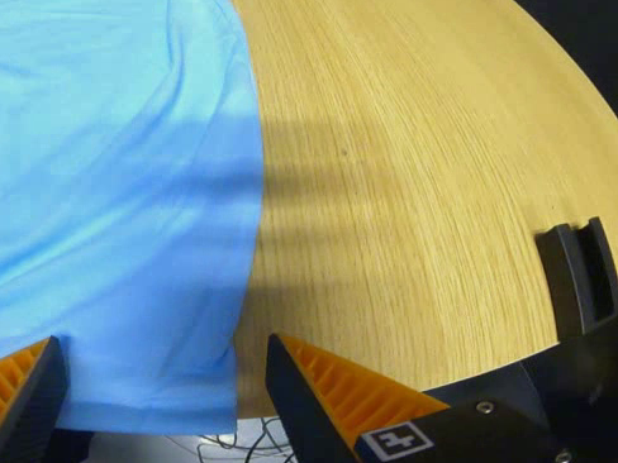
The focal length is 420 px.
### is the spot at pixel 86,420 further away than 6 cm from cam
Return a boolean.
True

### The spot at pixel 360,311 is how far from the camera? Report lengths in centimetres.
17.1 cm

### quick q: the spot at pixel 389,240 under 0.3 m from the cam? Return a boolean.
True

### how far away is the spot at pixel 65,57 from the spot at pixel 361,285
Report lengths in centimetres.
22.8 cm

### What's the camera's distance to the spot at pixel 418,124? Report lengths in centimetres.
23.0 cm

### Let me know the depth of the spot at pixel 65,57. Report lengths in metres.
0.197 m

